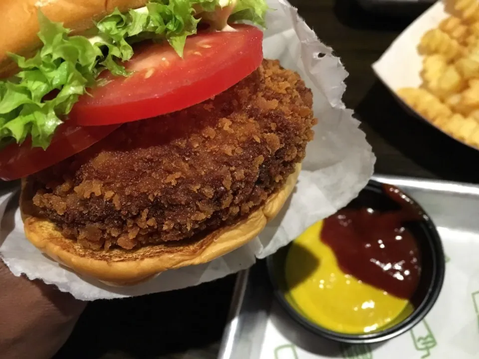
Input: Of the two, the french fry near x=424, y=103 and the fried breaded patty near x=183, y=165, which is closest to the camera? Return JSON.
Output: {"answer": "fried breaded patty"}
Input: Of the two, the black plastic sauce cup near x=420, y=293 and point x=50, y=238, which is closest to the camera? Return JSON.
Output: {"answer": "point x=50, y=238"}
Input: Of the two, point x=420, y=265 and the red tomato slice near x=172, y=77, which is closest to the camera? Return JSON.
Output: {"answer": "red tomato slice near x=172, y=77"}
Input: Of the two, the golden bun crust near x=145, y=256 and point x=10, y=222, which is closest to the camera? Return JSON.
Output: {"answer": "golden bun crust near x=145, y=256"}
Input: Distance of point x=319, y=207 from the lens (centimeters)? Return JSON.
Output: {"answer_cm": 28.2}
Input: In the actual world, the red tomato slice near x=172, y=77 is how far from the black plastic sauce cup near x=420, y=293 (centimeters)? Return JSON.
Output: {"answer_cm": 14.6}
